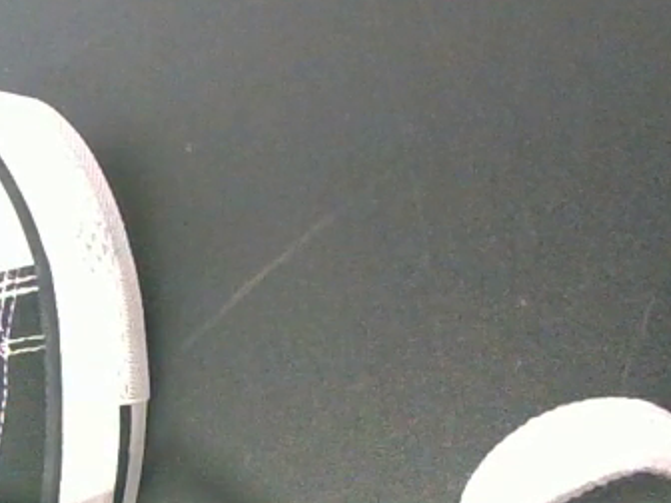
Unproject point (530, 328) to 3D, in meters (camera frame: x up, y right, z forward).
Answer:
(-0.016, 0.040, 0.155)

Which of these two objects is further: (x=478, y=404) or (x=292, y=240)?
(x=292, y=240)

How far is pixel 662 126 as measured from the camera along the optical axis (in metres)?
0.144

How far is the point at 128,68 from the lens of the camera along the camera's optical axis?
0.810ft

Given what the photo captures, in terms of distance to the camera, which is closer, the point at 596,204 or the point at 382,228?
the point at 596,204

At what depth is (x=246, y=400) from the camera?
19.9cm

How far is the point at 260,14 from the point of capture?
0.216 m

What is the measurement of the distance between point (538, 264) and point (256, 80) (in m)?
0.096

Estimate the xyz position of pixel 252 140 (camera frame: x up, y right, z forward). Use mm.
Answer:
(29, -21, 211)

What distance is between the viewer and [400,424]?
17.0cm

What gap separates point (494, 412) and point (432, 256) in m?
0.037

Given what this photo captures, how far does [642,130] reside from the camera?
146mm

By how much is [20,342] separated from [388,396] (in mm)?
97

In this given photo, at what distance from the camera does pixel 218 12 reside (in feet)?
0.742

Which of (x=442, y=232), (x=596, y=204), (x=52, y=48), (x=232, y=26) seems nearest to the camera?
(x=596, y=204)

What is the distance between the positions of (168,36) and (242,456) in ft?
0.401

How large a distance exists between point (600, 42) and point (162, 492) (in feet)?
0.515

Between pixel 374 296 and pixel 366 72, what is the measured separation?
0.178 feet

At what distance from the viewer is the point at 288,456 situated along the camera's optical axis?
18.8 centimetres

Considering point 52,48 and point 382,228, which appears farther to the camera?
point 52,48

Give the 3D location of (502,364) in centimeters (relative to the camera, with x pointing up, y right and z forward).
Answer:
(-2.3, 3.4, 15.8)

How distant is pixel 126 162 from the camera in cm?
24.1

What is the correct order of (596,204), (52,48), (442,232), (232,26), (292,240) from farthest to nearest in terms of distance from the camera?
(52,48) → (232,26) → (292,240) → (442,232) → (596,204)
